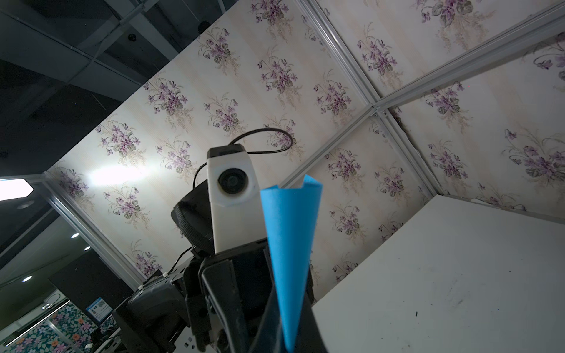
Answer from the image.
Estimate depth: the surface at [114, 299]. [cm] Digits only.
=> 74.6
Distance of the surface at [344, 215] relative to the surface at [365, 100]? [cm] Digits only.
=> 40.3
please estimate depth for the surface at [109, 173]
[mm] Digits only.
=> 672
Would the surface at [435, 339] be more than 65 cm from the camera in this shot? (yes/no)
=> No
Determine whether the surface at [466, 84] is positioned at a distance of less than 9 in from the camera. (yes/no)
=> No
